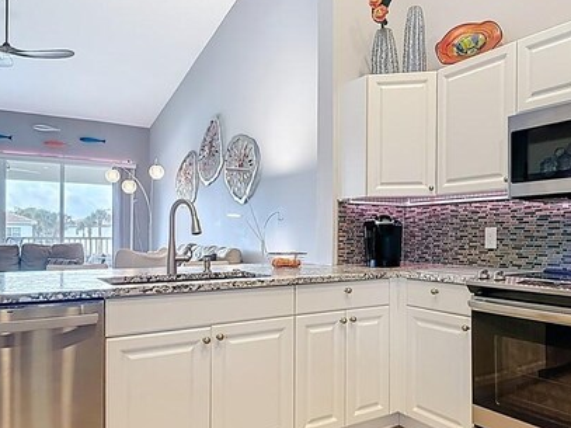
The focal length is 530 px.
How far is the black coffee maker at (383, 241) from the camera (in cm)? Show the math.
Edge pixels: (383, 215), (383, 267)
Actual span ≈ 30.8 cm
Span in the image = 267 - 215 = 52 px
Depth = focal length × actual span / span in the image = 530 × 30.8 / 52 = 313.9 cm
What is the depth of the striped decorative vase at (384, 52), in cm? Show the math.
Edge pixels: (380, 26), (385, 74)
Actual span ≈ 28.5 cm
Span in the image = √((385 - 380)² + (74 - 26)²) = 48 px
Depth = focal length × actual span / span in the image = 530 × 28.5 / 48 = 314.7 cm
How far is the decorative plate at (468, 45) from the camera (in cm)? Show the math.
Edge pixels: (434, 52), (500, 27)
Actual span ≈ 38.3 cm
Span in the image = √((500 - 434)² + (52 - 27)²) = 71 px
Depth = focal length × actual span / span in the image = 530 × 38.3 / 71 = 285.9 cm
